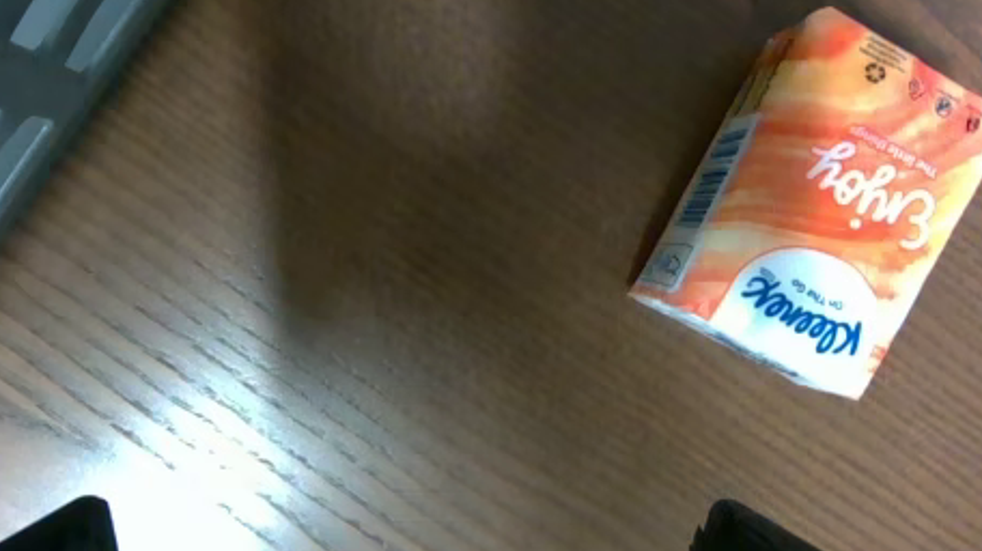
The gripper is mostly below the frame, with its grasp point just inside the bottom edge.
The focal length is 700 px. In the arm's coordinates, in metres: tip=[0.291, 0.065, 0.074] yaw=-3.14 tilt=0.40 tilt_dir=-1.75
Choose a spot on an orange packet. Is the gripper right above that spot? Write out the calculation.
Orange packet: pixel (856, 143)
Spot straight below the gripper: (368, 401)
Error right in the picture: about 0.106 m
Error up in the picture: about 0.064 m
Picture right, in the arm's axes = (cos(yaw), sin(yaw)) = (cos(-3.14), sin(-3.14)) = (-1.000, -0.002)
Picture up, in the arm's axes = (-sin(yaw), cos(yaw)) = (0.002, -1.000)
Move = error right * picture right + error up * picture up = 0.106 * (-1.000, -0.002) + 0.064 * (0.002, -1.000) = (-0.106, -0.064) m
Target = tip + move = (0.291, 0.065) + (-0.106, -0.064) = (0.185, 0.001) m
Length of the move = sqrt((-0.106)^2 + (-0.064)^2) = 0.124 m
Lined up (within 0.02 m)? 0.124 >= 0.02, so no
